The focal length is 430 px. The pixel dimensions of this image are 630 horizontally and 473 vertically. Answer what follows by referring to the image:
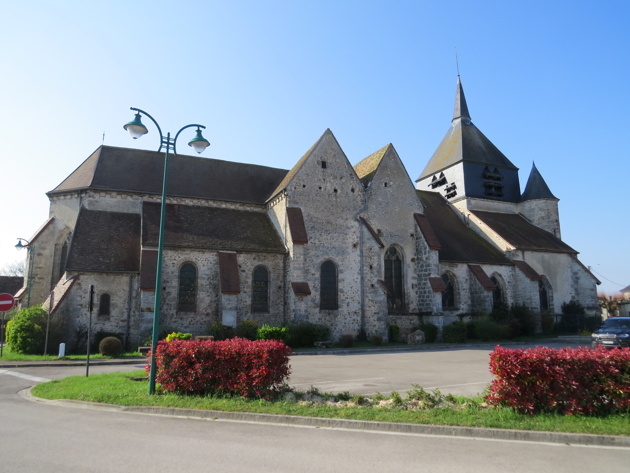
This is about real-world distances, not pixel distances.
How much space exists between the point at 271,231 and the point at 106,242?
909 cm

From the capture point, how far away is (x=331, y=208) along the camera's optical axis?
85.5ft

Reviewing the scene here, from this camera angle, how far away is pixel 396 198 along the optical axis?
28406mm

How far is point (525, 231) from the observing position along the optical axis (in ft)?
118

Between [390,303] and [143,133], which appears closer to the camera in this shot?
[143,133]

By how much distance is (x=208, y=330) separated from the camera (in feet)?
73.9

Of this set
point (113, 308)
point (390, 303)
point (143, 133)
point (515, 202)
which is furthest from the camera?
point (515, 202)

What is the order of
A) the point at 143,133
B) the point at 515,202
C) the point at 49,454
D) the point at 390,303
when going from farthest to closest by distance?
the point at 515,202, the point at 390,303, the point at 143,133, the point at 49,454

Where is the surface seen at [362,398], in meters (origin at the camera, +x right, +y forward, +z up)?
(0.98, 8.91, -3.32)

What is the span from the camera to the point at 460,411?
26.1ft

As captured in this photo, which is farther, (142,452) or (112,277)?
(112,277)

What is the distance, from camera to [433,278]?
2728 centimetres

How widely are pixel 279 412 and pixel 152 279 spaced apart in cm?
1473

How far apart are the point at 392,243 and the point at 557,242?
56.5 feet

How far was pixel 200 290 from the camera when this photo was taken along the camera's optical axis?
23.0 m

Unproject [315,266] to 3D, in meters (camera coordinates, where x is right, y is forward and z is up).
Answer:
(0.01, 24.75, -1.69)

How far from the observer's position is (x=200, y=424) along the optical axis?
7770 millimetres

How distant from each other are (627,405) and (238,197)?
2363cm

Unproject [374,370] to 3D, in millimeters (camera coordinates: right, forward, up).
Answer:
(2053, 14859, -4574)

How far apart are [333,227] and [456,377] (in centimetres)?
1393

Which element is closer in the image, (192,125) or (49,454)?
(49,454)

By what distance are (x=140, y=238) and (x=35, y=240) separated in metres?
5.88

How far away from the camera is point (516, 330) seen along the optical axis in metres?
28.8
